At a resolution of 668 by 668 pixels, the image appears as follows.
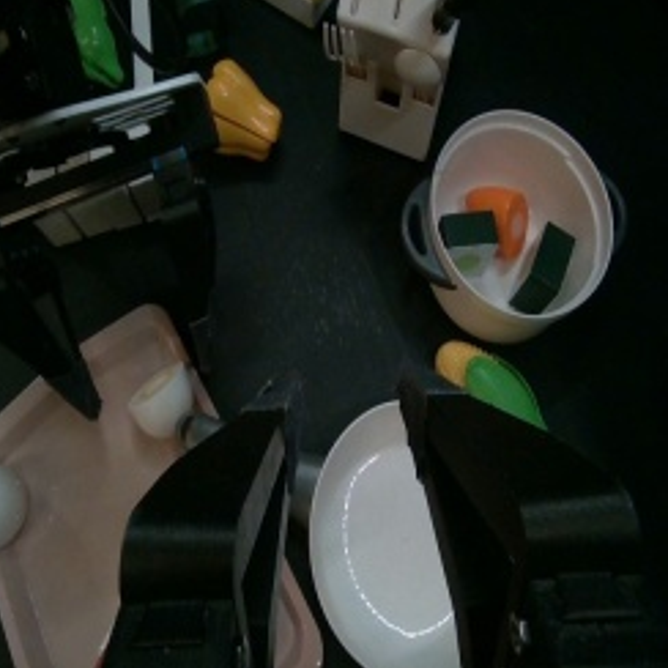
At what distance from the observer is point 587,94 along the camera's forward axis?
373 millimetres

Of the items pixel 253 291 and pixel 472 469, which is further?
pixel 253 291

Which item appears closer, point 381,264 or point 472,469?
point 472,469

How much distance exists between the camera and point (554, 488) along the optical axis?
7.6cm

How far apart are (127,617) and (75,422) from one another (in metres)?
0.263

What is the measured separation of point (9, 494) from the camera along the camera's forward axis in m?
0.259

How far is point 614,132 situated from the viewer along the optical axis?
360 mm

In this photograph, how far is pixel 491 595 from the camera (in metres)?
0.102

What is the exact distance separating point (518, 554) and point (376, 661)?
197 mm

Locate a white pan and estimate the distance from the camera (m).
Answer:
(392, 562), 0.262 m

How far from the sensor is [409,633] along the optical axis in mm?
251

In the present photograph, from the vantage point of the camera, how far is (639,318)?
0.309 metres

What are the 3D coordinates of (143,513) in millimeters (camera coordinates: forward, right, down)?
(73, -33, 23)

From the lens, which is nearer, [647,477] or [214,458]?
[214,458]

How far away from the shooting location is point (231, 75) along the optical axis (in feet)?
1.038

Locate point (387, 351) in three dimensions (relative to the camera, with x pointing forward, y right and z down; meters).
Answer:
(0.304, 0.038, 0.009)

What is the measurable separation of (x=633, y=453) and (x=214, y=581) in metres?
0.303

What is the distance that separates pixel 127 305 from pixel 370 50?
0.216 m
